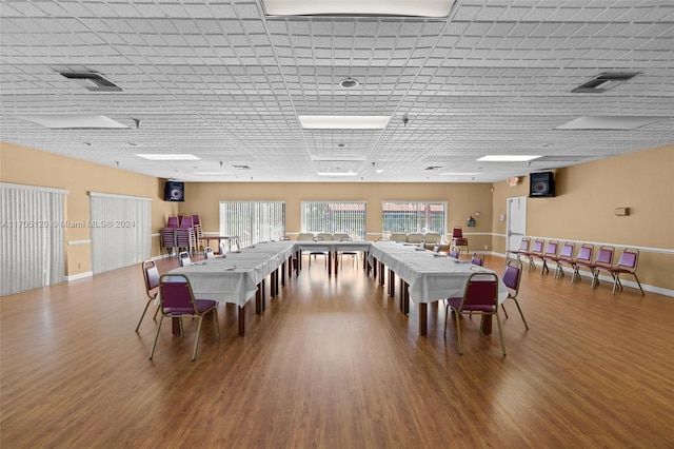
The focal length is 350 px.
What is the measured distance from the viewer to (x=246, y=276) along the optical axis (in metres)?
4.12

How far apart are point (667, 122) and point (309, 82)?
5.07 m

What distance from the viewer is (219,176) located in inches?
463

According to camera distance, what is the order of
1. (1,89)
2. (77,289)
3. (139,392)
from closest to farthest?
(139,392) → (1,89) → (77,289)

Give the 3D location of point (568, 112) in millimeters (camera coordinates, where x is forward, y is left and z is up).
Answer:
(4461, -2949, 1431)

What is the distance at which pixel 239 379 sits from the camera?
310cm

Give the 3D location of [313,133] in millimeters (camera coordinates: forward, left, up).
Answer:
(5660, 383, 1474)

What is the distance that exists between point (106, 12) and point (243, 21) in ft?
2.90

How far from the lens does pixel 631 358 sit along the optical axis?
11.8ft

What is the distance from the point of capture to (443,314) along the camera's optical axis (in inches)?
204

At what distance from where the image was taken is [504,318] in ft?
16.3

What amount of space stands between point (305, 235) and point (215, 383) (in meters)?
7.90

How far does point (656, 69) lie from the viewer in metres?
3.14

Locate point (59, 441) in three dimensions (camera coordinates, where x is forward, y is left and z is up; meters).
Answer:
(2.28, 1.81, -1.41)

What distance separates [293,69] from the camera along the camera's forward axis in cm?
321

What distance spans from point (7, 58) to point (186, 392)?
3.21 m

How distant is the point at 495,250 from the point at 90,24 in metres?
13.8

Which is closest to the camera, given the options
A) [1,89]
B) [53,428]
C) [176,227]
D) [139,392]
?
[53,428]

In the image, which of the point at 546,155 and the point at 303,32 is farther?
the point at 546,155

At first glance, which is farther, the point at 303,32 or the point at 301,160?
the point at 301,160

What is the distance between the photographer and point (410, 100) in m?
4.05

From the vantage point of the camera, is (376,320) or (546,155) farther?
(546,155)

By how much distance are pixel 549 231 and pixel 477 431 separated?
9240mm
